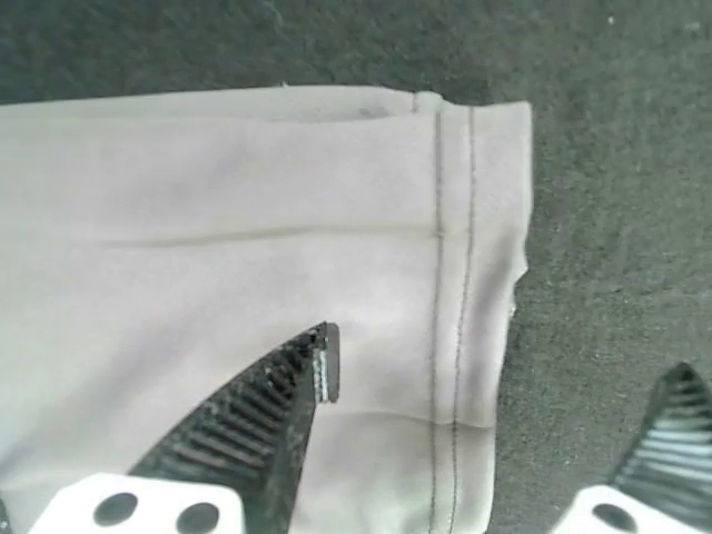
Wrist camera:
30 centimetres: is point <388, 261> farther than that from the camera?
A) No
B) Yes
A
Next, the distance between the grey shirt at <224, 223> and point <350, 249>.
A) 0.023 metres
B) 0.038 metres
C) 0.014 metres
B
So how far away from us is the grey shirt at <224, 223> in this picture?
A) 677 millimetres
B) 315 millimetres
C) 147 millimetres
C
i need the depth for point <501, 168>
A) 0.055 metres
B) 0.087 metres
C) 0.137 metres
C
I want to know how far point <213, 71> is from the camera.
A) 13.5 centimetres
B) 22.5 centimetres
A
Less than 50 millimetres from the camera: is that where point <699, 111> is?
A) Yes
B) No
B
